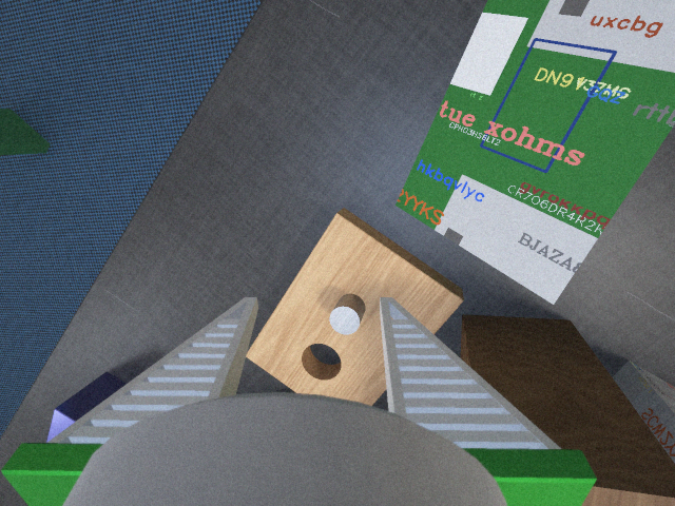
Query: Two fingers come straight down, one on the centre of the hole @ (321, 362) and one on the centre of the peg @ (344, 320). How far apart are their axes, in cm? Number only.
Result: 4.6
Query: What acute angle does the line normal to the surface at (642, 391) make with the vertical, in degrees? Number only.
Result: 90
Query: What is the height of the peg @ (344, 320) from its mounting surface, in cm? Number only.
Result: 1.9
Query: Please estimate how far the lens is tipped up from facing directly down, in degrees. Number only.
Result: 21
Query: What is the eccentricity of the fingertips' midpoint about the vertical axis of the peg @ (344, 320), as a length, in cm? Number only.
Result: 5.1
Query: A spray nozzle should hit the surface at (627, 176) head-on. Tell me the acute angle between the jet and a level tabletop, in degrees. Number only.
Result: 52
